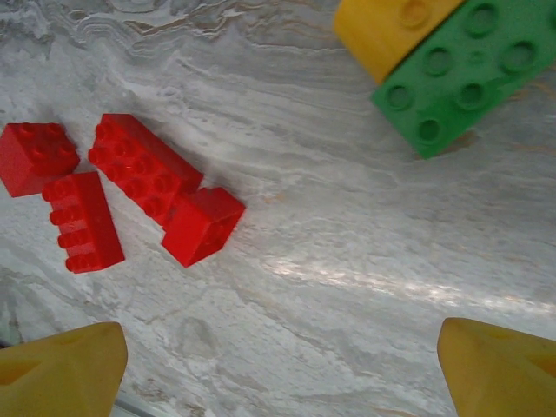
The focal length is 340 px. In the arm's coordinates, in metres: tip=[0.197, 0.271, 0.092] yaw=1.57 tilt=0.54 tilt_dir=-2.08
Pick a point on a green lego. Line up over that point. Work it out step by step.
Green lego: at (493, 45)
Where the gripper would land: (356, 255)
Error right in the image: about 0.047 m
Error up in the image: about 0.081 m
Image right, in the arm's axes = (cos(yaw), sin(yaw)) = (cos(1.57), sin(1.57)) = (0.001, 1.000)
Image up, in the arm's axes = (-sin(yaw), cos(yaw)) = (-1.000, 0.001)
Move = error right * image right + error up * image up = 0.047 * (0.001, 1.000) + 0.081 * (-1.000, 0.001) = (-0.081, 0.047) m
Goal = tip + move = (0.197, 0.271) + (-0.081, 0.047) = (0.116, 0.318) m
Distance to move = sqrt((-0.081)^2 + 0.047^2) = 0.094 m
Lined up already (within 0.02 m)? 0.094 >= 0.02, so no
